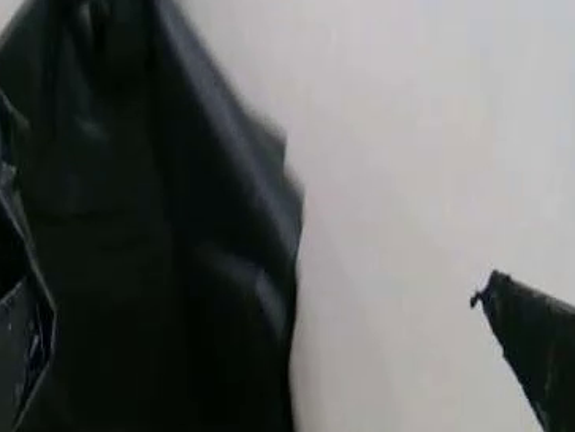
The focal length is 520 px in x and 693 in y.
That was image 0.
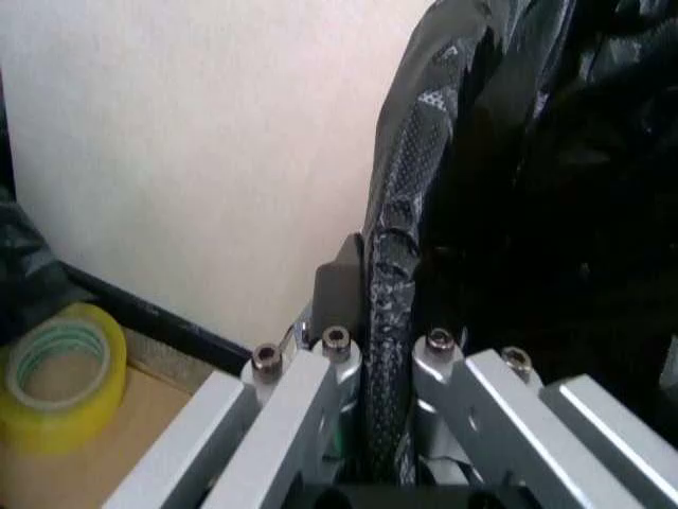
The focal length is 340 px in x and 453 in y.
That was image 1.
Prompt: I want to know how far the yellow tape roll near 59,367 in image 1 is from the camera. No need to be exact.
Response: 392 millimeters.

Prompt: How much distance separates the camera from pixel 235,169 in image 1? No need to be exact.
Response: 402 millimeters.

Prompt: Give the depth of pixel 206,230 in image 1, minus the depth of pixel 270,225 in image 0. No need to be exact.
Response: 178 millimeters.

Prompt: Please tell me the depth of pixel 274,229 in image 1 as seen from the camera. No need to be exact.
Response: 432 millimeters.

